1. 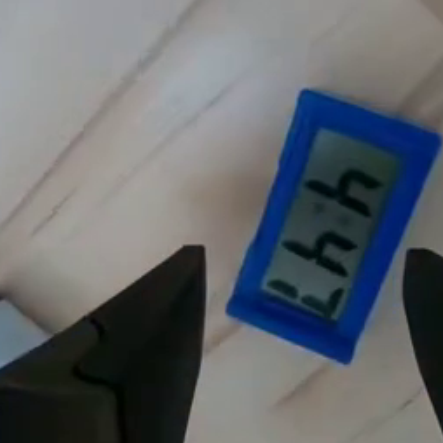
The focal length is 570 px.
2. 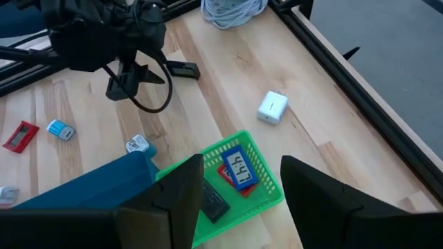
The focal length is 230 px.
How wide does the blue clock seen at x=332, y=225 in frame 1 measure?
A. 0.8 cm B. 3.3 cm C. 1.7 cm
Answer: B
